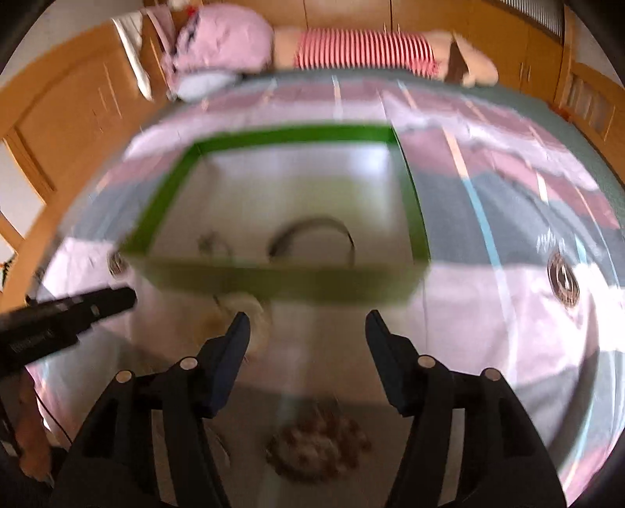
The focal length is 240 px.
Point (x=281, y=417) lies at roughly 16.6 centimeters from the camera.
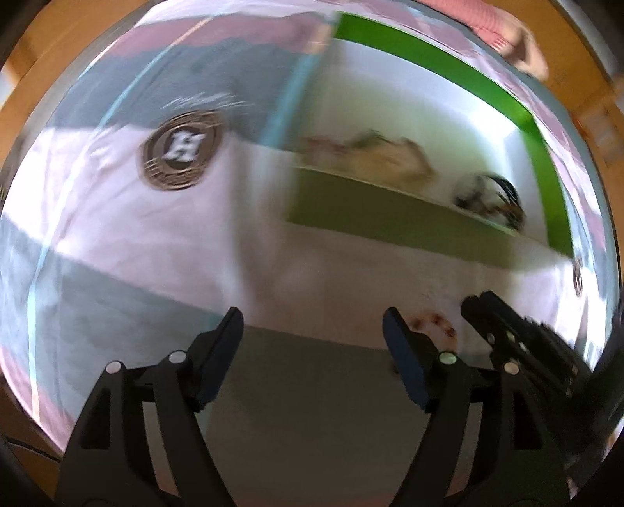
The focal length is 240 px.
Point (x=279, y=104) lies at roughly 18.6 centimeters from the camera.
